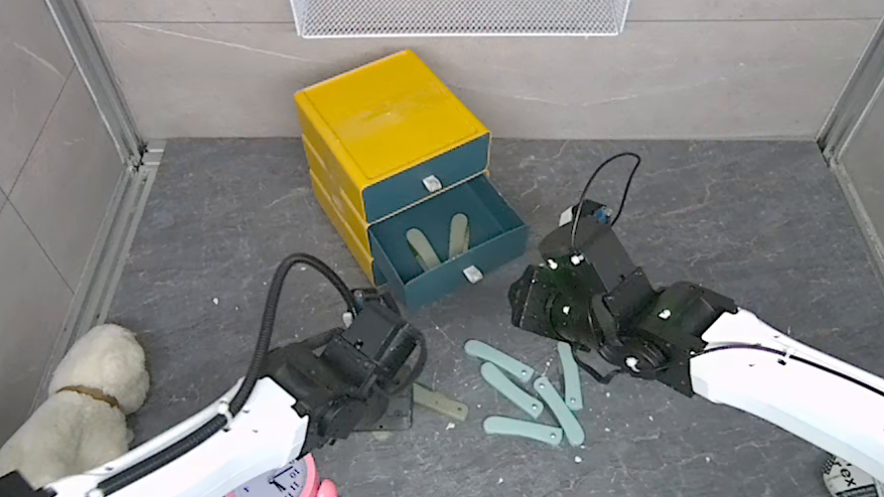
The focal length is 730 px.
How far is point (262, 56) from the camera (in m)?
1.137
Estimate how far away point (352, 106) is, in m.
0.974
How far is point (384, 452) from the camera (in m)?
0.901
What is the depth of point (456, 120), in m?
0.959
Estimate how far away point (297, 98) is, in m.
0.983
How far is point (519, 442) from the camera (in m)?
0.908
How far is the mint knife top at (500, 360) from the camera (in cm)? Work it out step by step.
Opposite edges: (465, 344), (534, 376)
Actual span: about 10.0 cm
Apparent span = sqrt((534 - 465)^2 + (376 - 344)^2) = 76 px
Depth = focal length * actual span / apparent span = 730 * 10.0 / 76 = 96.1 cm
